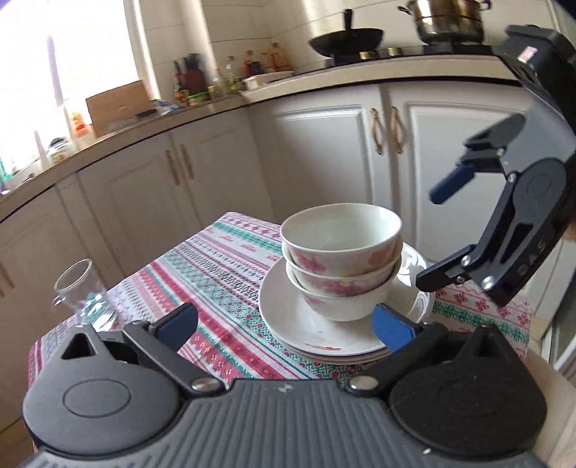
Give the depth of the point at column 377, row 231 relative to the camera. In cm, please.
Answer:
It's roughly 25.0 cm from the lens.
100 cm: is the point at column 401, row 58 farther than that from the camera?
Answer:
No.
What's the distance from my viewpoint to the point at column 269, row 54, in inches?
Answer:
The depth is 49.5 in.
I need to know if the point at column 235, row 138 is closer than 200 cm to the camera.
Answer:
Yes.
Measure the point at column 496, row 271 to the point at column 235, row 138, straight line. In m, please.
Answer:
My estimate is 1.128 m.
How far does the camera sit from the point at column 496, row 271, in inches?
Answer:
That's 4.1 in.
